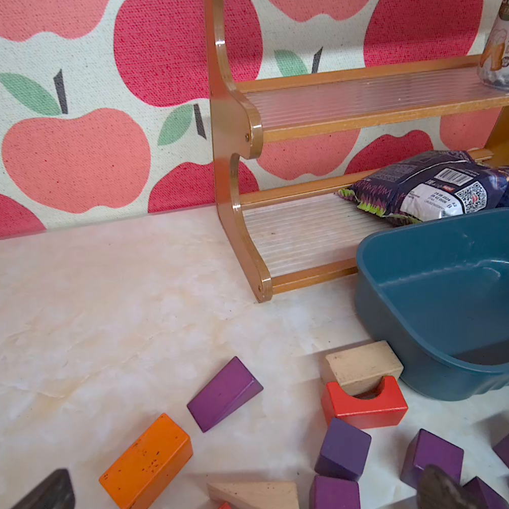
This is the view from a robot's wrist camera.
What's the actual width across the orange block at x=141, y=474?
0.036 metres
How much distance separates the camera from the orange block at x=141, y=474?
0.230 metres
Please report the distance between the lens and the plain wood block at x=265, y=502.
0.218 metres
